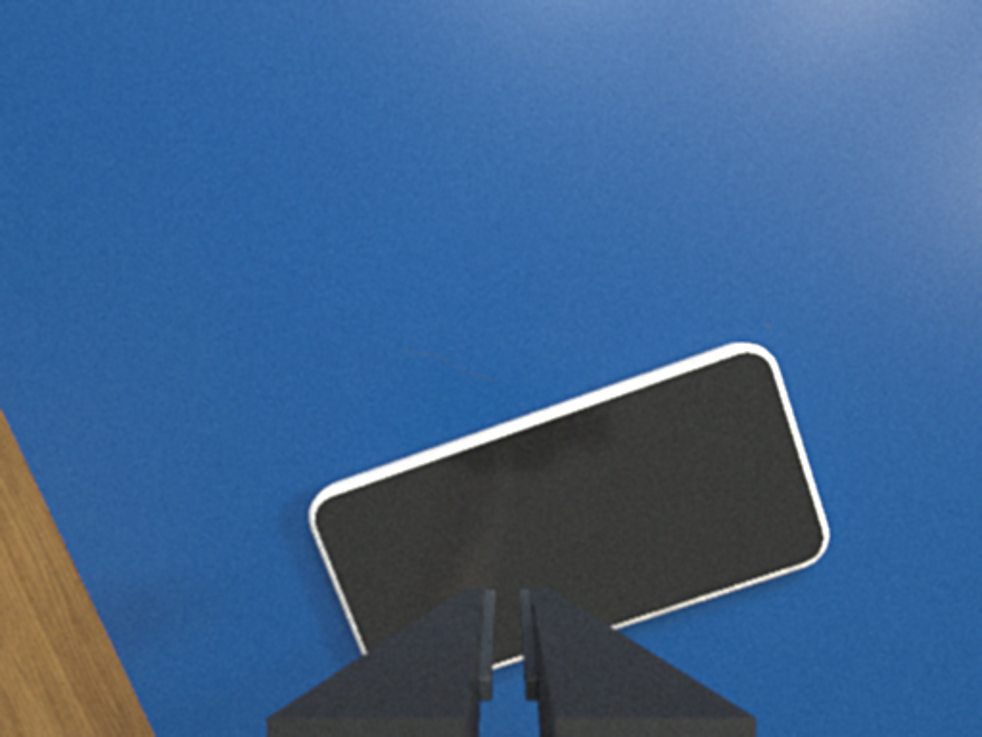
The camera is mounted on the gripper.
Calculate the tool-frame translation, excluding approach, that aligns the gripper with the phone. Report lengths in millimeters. Right: 25 millimetres, then up: 4 millimetres.
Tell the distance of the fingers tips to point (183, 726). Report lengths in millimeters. 148 millimetres.
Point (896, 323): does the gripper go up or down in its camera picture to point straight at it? Up.
